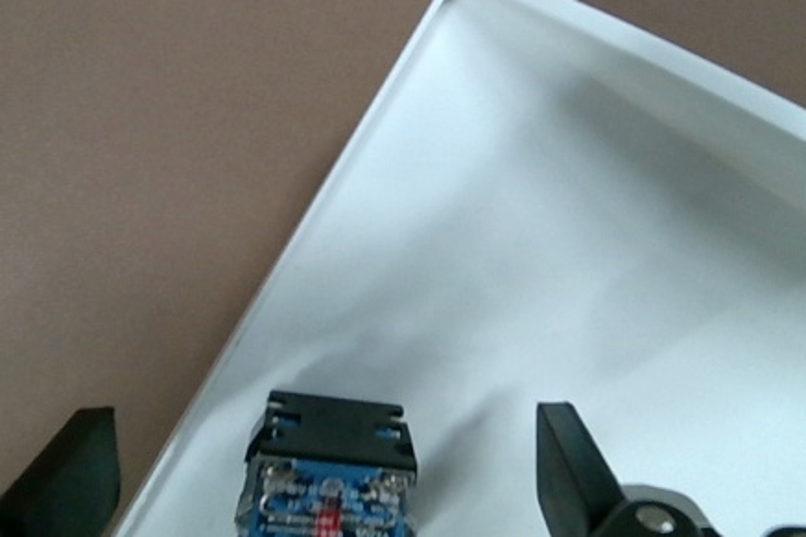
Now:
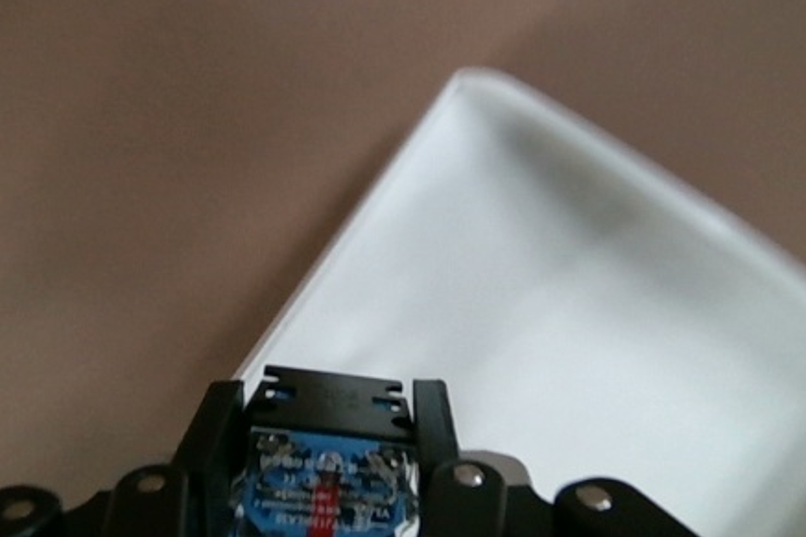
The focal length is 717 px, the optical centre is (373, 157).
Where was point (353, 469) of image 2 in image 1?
moved
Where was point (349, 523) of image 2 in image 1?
moved
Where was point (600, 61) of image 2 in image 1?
out of view
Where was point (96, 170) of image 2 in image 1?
[20, 165]
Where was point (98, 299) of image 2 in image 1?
[40, 325]
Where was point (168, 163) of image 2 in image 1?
[107, 149]
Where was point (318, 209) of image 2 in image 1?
[298, 191]
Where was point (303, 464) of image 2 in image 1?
moved
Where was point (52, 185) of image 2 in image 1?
out of view
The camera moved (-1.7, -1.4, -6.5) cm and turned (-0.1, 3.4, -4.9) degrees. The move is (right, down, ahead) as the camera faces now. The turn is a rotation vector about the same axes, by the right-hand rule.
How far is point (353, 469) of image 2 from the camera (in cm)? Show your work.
Match in image 1: it moved, so can't triangulate
Depth by eye ≈ 14.0 cm
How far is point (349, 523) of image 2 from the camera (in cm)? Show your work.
Match in image 1: it moved, so can't triangulate
Depth by eye ≈ 13.9 cm
